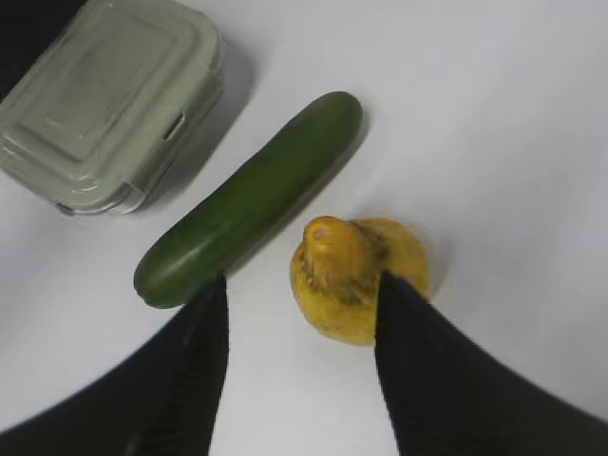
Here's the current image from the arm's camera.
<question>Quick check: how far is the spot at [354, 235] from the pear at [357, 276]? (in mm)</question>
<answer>20 millimetres or so.</answer>
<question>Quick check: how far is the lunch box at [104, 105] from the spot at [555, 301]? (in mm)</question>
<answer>280 millimetres or so.</answer>
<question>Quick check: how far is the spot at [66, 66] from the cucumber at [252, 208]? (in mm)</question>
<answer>143 millimetres or so.</answer>
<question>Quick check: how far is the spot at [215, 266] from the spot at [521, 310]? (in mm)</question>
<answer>175 millimetres or so.</answer>
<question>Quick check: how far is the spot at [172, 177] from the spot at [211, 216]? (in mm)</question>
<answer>71 millimetres or so.</answer>
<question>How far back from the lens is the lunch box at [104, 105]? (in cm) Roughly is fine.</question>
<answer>Estimated at 27 centimetres.</answer>
